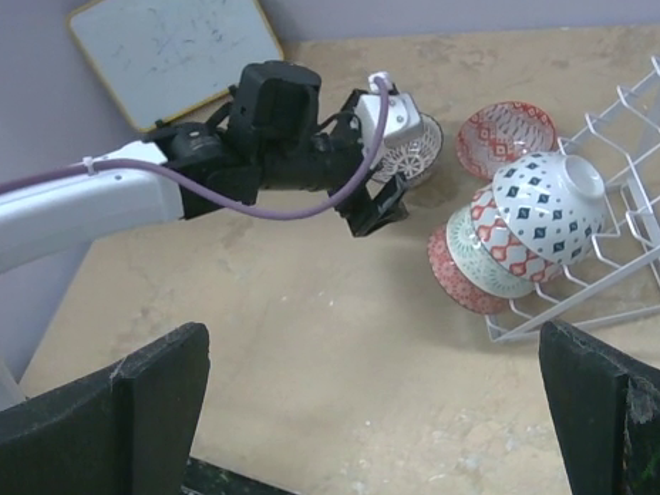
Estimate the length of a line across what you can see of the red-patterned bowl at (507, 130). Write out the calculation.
Actual size ~ 11.7 cm
Edge pixels: (458, 158), (546, 114)
Size in pixels = sqrt((546 - 458)**2 + (158 - 114)**2) = 98 px
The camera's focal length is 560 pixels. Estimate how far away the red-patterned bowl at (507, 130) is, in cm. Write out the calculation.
Depth = focal length * actual size / size in pixels = 560 * 11.7 / 98 = 66.9 cm
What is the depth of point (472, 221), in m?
0.538
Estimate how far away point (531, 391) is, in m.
0.590
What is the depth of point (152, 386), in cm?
11.3
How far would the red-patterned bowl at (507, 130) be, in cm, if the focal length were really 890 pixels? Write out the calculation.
Depth = focal length * actual size / size in pixels = 890 * 11.7 / 98 = 106.3 cm
